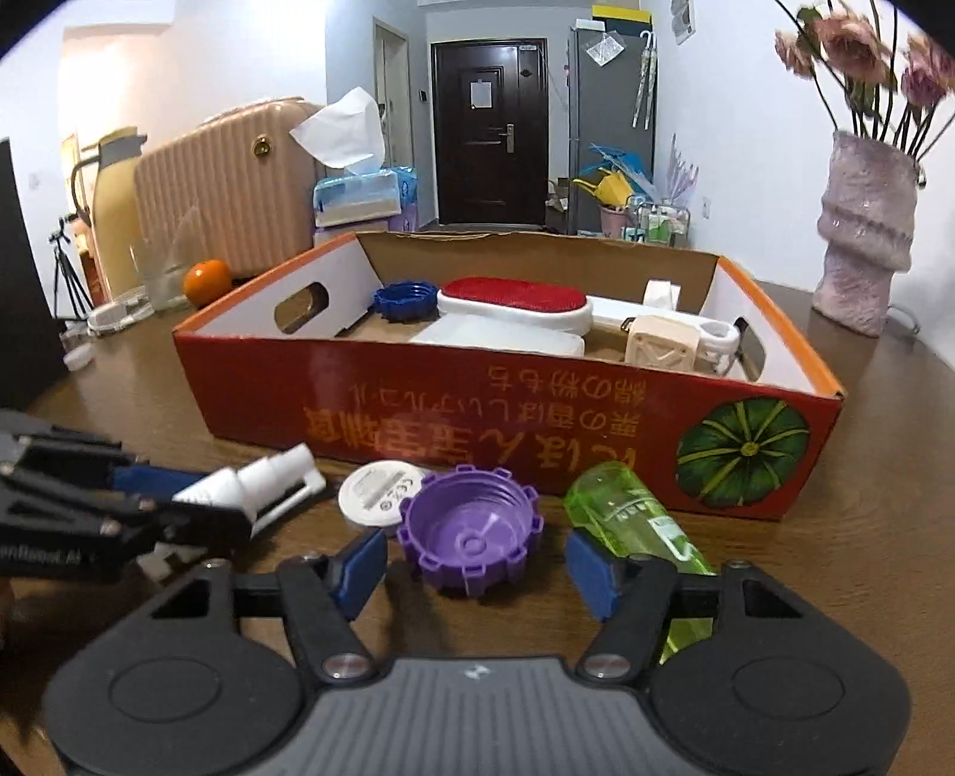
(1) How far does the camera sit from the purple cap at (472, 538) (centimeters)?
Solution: 16.2 centimeters
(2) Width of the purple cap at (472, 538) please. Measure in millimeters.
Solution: 52 millimeters
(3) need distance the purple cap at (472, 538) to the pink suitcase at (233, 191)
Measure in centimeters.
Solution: 52.0 centimeters
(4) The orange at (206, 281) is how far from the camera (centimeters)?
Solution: 43.1 centimeters
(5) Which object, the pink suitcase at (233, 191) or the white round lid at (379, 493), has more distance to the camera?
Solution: the pink suitcase
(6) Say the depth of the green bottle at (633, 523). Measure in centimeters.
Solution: 14.2 centimeters
